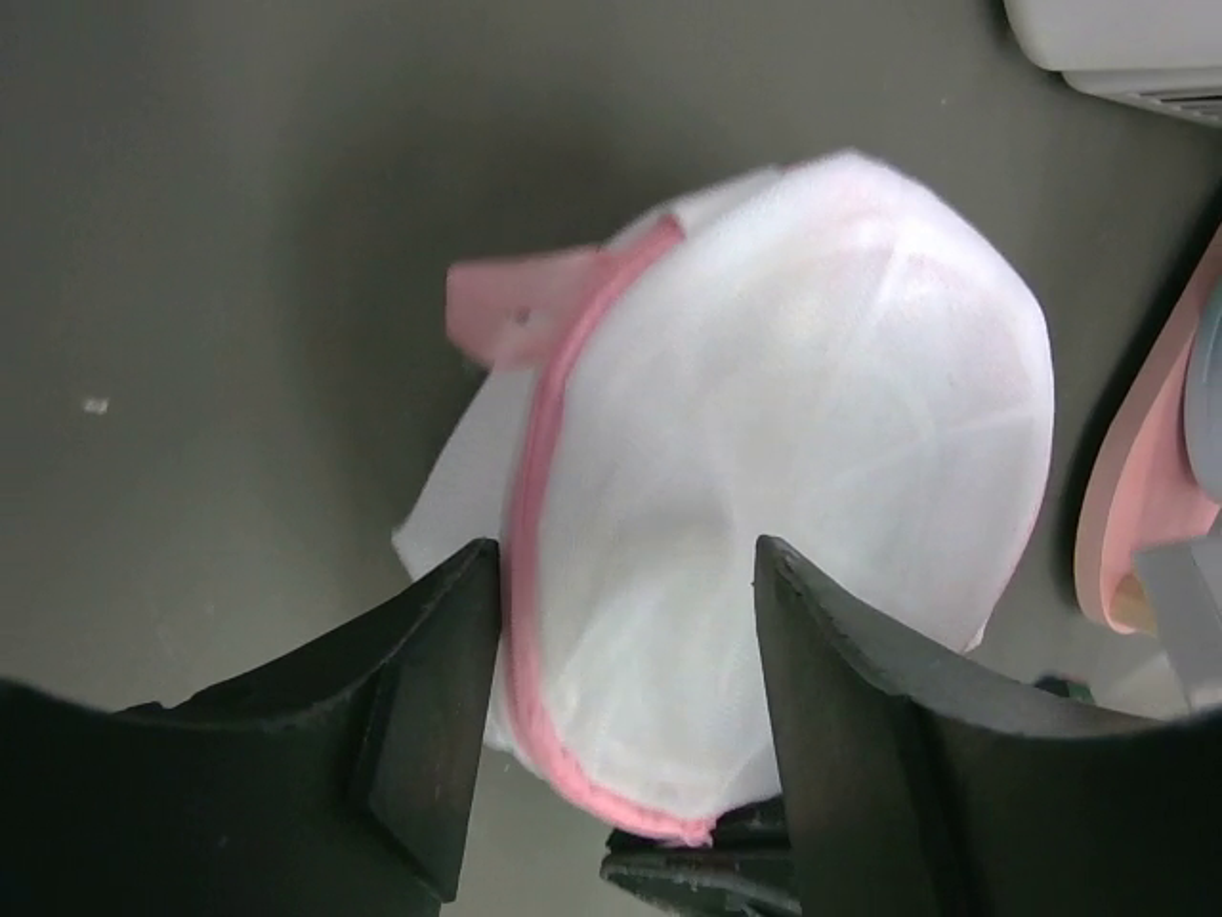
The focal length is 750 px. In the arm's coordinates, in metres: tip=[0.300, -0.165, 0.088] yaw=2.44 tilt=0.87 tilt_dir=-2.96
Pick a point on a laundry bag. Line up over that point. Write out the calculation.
Laundry bag: pixel (799, 354)
Where the gripper would land: (608, 547)
Gap right in the picture ≈ 0.045 m
Gap up in the picture ≈ 0.037 m
Picture right, in the arm's axes = (cos(yaw), sin(yaw)) = (cos(2.44), sin(2.44)) = (-0.764, 0.645)
Picture up, in the arm's axes = (-sin(yaw), cos(yaw)) = (-0.645, -0.764)
Move = gap right × picture right + gap up × picture up = 0.045 × (-0.764, 0.645) + 0.037 × (-0.645, -0.764) = (-0.058, 0.001) m
New position = tip + move = (0.300, -0.165) + (-0.058, 0.001) = (0.242, -0.164) m
Distance to move = √((-0.058)² + 0.001²) = 0.058 m
Already lined up (within 0.02 m)? 0.058 ≥ 0.02, so no
